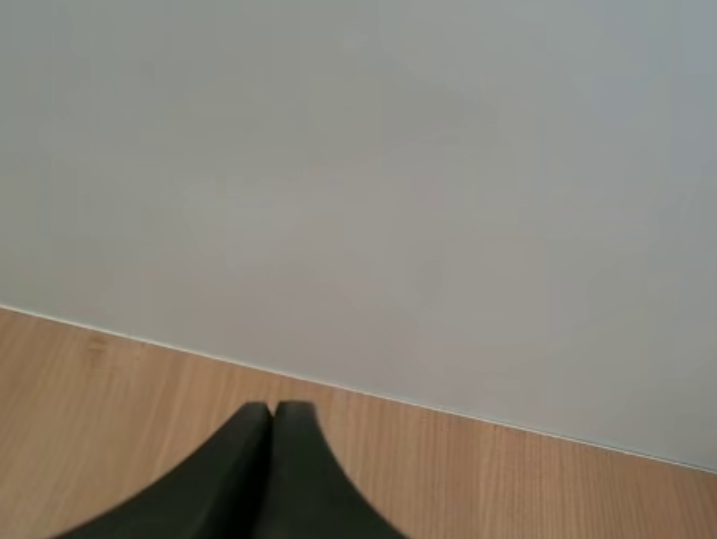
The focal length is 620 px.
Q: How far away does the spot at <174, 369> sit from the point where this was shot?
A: 0.333 metres
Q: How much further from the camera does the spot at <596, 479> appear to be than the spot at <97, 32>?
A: 0.138 metres
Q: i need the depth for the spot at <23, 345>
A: 0.324 metres
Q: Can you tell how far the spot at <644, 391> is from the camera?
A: 0.309 metres
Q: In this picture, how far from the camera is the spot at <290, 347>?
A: 0.324 metres
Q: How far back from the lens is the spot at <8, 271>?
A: 0.311 metres
